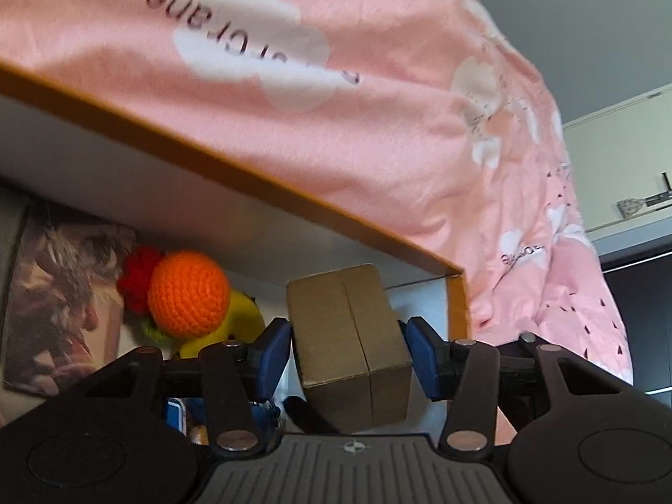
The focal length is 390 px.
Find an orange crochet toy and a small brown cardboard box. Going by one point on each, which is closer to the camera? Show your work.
Orange crochet toy: pixel (190, 289), depth ≈ 16.0 cm
Small brown cardboard box: pixel (353, 357), depth ≈ 12.8 cm
Depths: 12.8 < 16.0
Closer: small brown cardboard box
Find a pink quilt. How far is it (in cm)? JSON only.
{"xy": [294, 29], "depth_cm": 25.8}
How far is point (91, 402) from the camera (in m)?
0.061
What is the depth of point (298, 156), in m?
0.260
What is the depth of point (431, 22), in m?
0.342
